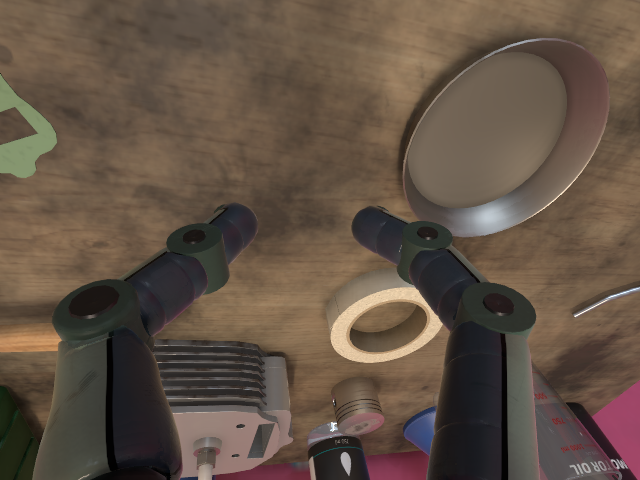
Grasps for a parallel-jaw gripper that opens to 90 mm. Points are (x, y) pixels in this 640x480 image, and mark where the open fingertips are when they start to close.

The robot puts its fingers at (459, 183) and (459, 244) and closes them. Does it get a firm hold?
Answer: Yes

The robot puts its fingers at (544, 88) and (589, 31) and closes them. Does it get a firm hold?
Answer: Yes

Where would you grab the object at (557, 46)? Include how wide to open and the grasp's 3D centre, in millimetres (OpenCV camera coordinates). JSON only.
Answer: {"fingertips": [[545, 83], [591, 35]], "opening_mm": 34, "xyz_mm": [156, -113, 230]}

